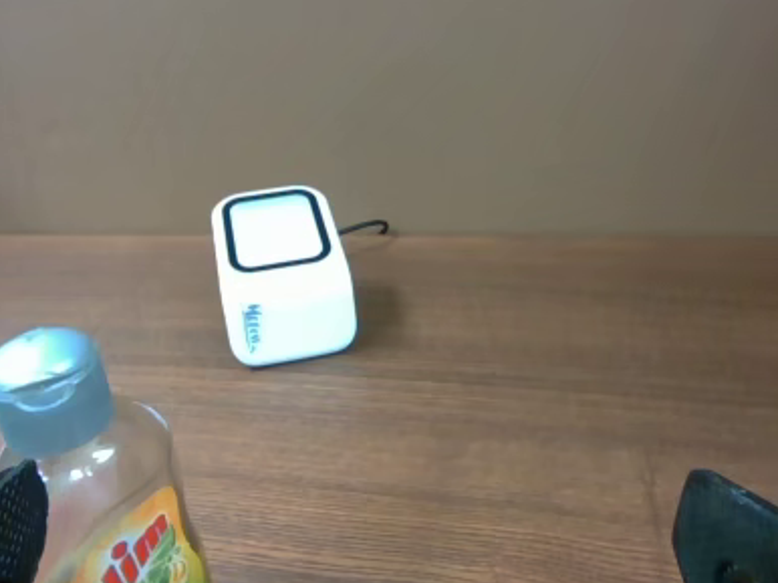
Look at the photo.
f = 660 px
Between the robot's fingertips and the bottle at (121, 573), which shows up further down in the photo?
The bottle at (121, 573) is further down in the photo.
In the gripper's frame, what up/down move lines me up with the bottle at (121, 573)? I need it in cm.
The gripper's vertical error to the bottle at (121, 573), expressed in its own frame, is 9.1 cm down.
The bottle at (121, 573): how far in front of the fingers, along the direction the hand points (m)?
About 0.063 m along the axis.
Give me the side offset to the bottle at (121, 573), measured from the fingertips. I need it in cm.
For the bottle at (121, 573): 7.0 cm to the left.
